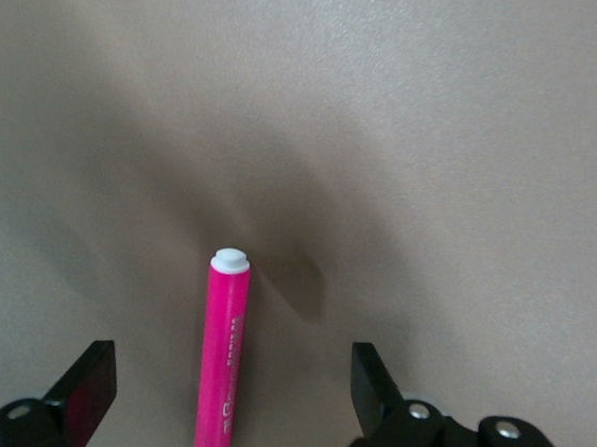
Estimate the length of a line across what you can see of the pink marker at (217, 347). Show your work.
Physical span ≈ 1.5 cm
Edge pixels: (203, 346), (241, 349)
Apparent span = √((241 - 203)² + (349 - 346)²) = 38 px
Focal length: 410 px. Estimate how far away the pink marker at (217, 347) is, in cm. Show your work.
Depth = focal length · physical span / apparent span = 410 · 1.5 / 38 = 16.2 cm
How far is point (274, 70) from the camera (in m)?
0.15
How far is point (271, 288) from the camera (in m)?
0.17
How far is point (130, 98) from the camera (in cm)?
15.6
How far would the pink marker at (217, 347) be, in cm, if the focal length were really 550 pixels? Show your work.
Depth = focal length · physical span / apparent span = 550 · 1.5 / 38 = 21.7 cm
